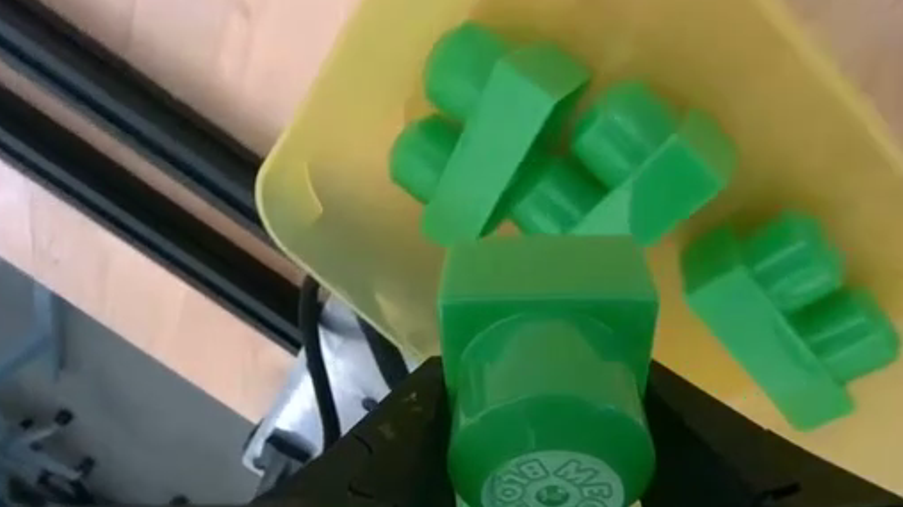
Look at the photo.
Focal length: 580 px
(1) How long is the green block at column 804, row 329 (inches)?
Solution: About 2.3 in.
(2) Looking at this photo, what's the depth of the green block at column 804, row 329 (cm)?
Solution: That's 17.1 cm.
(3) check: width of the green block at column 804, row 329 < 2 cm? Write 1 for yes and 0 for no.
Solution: 0
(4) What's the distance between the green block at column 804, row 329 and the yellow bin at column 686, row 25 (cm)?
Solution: Close to 9.5 cm.
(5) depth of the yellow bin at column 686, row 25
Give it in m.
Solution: 0.161 m or so.
